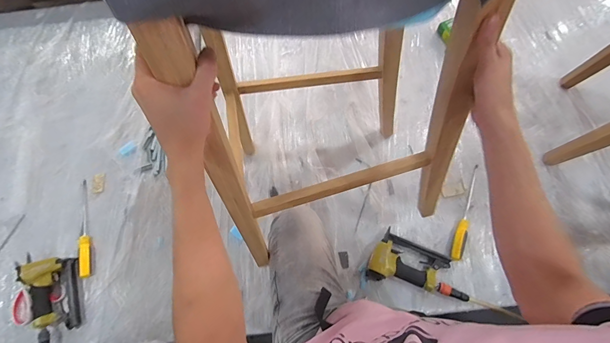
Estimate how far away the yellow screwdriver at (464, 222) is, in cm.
89.4
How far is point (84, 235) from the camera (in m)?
0.91
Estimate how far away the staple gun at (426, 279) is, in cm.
84.3
